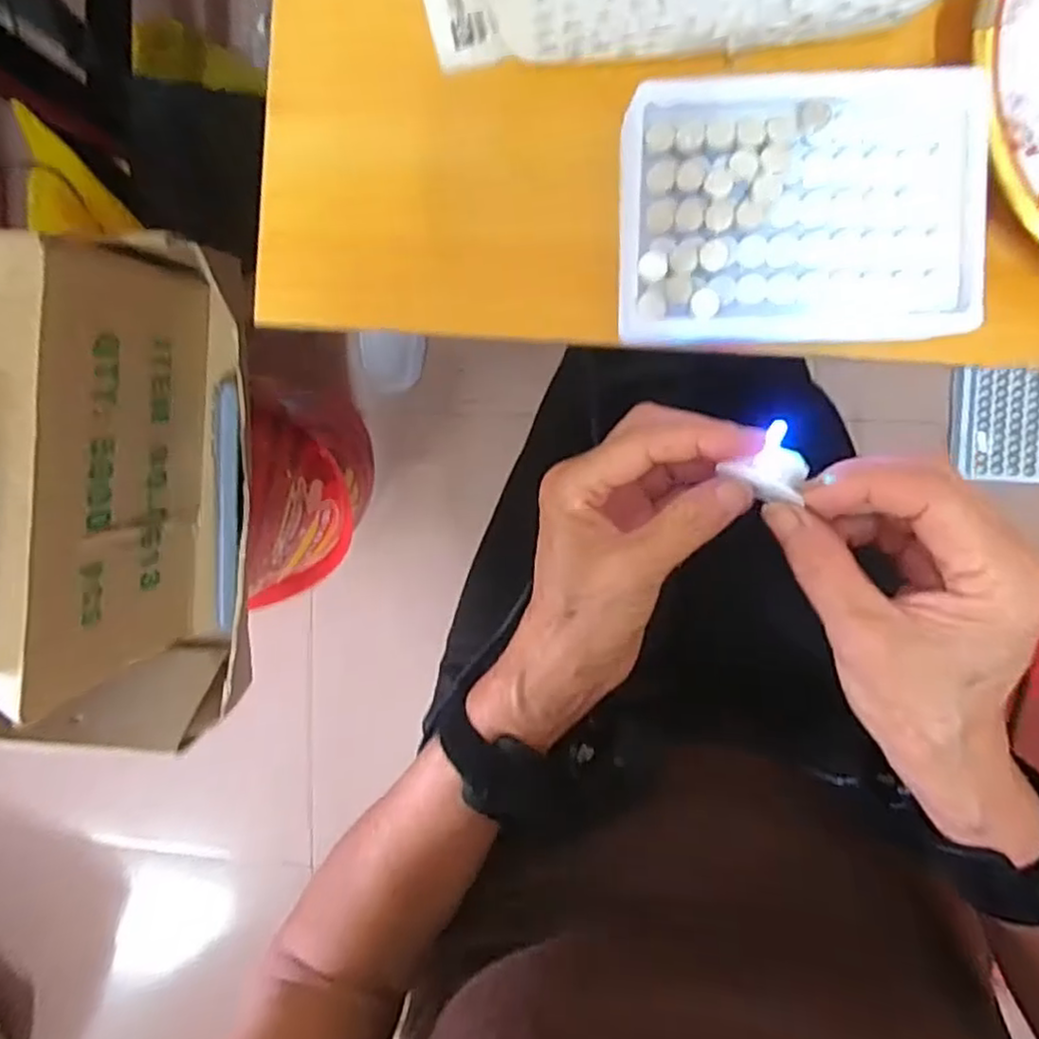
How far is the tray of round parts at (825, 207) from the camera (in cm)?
27.6
